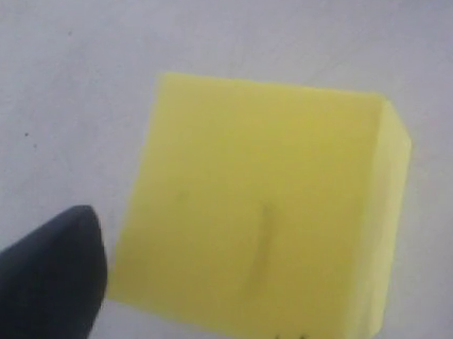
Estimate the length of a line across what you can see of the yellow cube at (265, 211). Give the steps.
Physical size ≈ 5.7 cm
Edges: (237, 338), (293, 86)
Size in the image = √((293 - 237)² + (338 - 86)²) = 258 px
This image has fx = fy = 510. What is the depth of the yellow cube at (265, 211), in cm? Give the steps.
Distance = focal length × physical size / size in the image = 510 × 5.7 / 258 = 11.3 cm
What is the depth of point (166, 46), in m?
0.216
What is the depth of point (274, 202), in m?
0.114
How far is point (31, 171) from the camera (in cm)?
22.1
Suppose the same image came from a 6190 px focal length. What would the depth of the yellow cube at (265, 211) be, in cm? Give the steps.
Distance = focal length × physical size / size in the image = 6190 × 5.7 / 258 = 136.8 cm
